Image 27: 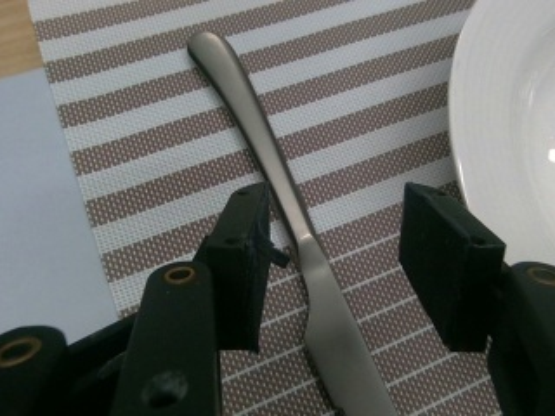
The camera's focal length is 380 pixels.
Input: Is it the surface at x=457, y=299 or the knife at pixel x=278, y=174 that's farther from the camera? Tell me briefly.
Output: Probably the knife at pixel x=278, y=174.
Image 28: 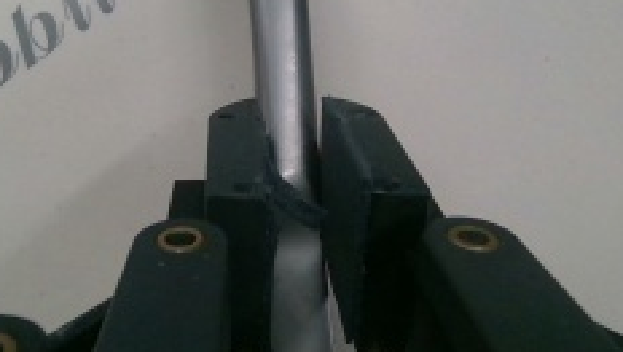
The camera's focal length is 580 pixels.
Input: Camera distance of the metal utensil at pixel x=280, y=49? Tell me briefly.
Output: Around 10.0 cm.
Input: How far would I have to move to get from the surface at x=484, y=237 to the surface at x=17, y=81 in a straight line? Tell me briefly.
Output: 10.9 cm
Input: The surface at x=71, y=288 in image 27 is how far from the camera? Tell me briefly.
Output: Approximately 14.7 cm.
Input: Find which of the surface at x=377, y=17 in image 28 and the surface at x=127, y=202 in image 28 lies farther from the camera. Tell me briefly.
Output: Farther: the surface at x=377, y=17 in image 28
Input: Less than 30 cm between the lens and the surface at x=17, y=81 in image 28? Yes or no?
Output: yes
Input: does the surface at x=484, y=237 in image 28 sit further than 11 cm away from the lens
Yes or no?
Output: no
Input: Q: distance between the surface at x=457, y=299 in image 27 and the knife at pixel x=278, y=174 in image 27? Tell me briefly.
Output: About 9.8 cm, straight-line.
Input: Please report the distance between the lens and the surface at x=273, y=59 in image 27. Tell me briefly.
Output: Somewhere near 17.7 cm.
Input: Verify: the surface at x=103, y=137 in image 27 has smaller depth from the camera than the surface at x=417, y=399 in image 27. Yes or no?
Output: no
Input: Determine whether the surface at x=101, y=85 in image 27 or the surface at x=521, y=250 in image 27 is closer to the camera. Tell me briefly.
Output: the surface at x=521, y=250 in image 27
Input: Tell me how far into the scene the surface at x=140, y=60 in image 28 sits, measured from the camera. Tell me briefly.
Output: Roughly 13.8 cm.
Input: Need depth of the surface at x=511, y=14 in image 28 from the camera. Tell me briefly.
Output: 16.3 cm or so.
